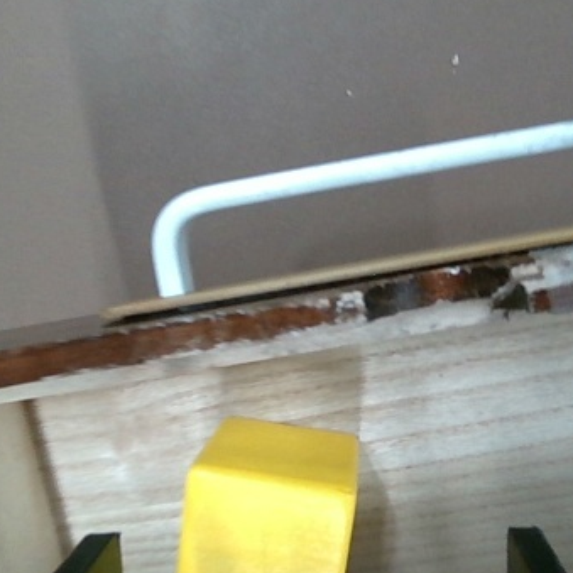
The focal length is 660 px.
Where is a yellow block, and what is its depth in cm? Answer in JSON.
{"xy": [271, 487], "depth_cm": 18.4}
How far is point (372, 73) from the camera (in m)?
0.32
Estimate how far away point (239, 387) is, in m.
0.23
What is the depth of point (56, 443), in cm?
23.6
